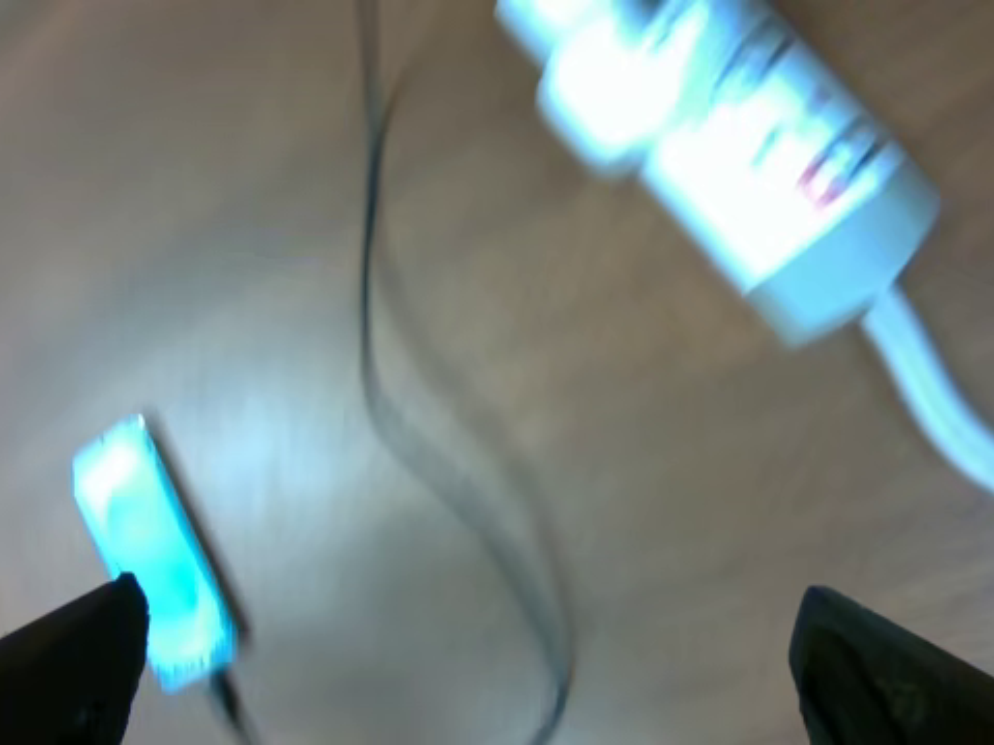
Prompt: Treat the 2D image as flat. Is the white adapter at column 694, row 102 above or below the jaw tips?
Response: above

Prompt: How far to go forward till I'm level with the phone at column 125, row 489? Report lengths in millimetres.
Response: 262 mm

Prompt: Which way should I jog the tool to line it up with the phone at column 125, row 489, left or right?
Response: left

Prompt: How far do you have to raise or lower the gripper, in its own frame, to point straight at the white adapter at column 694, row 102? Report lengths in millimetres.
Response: up: 58 mm

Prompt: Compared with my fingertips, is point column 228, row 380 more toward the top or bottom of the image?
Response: top

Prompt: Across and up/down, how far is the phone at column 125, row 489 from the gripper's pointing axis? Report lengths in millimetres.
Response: left: 208 mm, down: 160 mm

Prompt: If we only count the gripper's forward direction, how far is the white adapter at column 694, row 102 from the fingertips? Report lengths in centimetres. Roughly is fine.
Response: 22 cm

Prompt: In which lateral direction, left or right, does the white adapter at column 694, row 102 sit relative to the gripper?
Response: right

